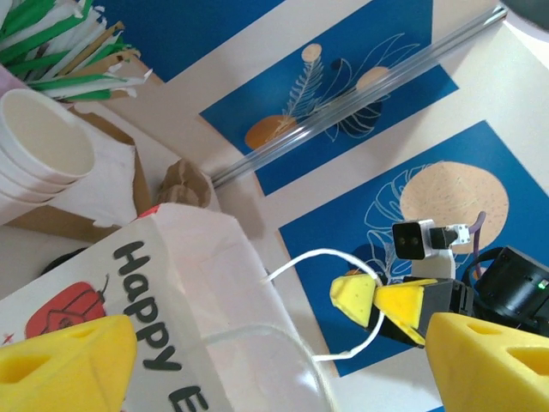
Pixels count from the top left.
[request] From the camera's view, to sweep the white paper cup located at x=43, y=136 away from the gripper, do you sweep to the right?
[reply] no
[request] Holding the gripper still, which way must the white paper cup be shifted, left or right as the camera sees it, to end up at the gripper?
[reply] right
